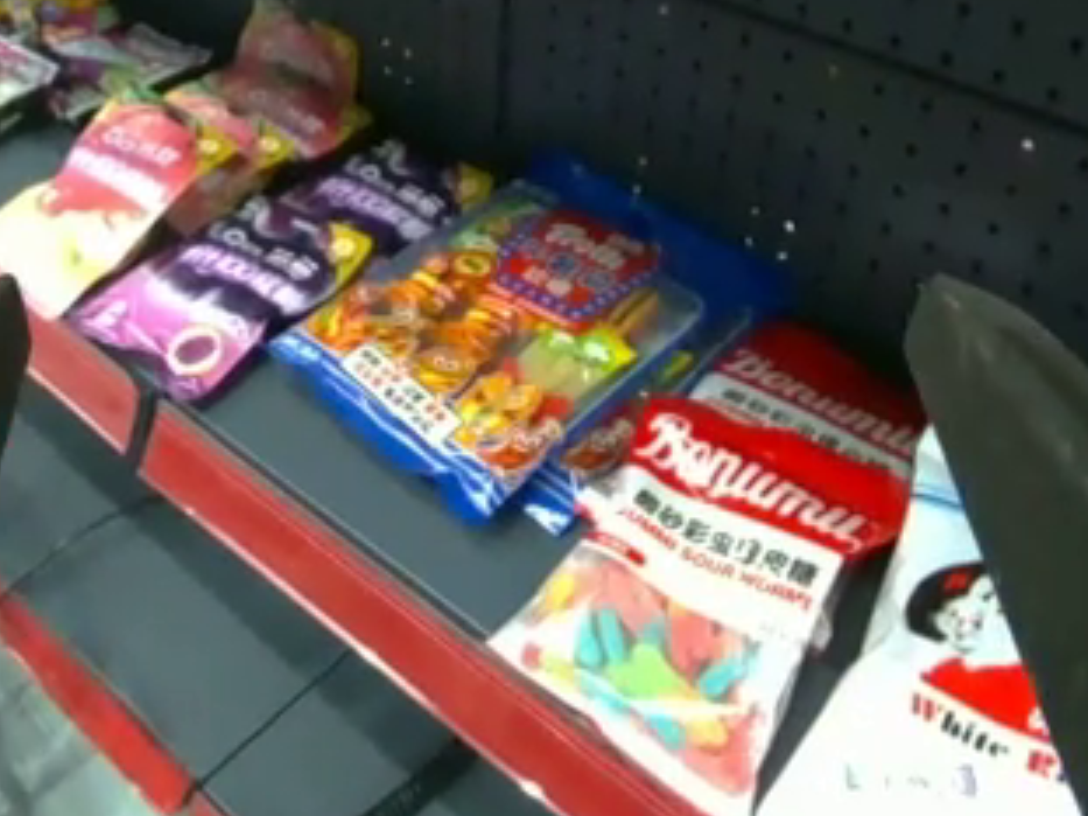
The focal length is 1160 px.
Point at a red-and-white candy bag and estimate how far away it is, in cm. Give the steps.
Pixel: (669, 621)
Edge pixels: (615, 741), (771, 431)
Size in the image = √((771 - 615)² + (741 - 431)²) = 347 px
Actual size ≈ 16.3 cm
Depth = focal length · actual size / size in the image = 1160 · 16.3 / 347 = 54.5 cm
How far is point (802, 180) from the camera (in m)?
0.63
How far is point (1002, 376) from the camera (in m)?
0.11
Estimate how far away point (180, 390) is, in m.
0.63
